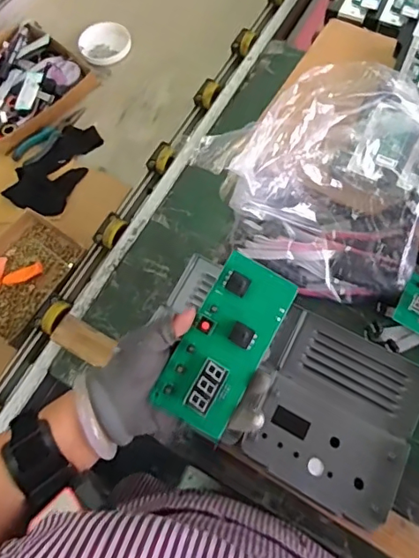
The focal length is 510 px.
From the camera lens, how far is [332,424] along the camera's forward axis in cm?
56.8

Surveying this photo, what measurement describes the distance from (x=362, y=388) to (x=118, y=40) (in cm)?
78.3

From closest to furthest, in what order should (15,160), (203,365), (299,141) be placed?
1. (203,365)
2. (299,141)
3. (15,160)

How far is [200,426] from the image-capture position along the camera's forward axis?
1.411 feet

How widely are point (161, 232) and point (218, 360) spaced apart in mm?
328

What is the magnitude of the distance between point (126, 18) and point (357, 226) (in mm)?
682

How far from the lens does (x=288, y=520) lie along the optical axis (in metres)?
0.597

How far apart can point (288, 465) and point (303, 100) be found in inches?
15.38

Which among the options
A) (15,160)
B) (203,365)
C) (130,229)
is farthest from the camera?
(15,160)

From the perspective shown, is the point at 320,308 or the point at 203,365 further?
the point at 320,308

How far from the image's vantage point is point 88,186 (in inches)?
33.76

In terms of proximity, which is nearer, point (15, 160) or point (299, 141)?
point (299, 141)

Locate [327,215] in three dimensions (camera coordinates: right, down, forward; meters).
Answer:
(0.153, -0.084, 0.642)

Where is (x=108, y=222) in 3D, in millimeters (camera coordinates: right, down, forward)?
(-152, -90, 771)

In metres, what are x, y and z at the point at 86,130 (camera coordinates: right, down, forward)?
(-0.223, -0.275, 0.899)

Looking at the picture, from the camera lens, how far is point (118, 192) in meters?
0.846

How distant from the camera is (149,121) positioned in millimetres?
895

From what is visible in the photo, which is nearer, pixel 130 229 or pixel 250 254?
pixel 250 254

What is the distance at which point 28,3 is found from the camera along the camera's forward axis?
1000 millimetres

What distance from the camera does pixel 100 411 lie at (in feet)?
1.407

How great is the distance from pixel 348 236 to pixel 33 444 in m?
0.412

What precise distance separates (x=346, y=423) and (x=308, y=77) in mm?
388

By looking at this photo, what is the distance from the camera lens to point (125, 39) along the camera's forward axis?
3.137ft
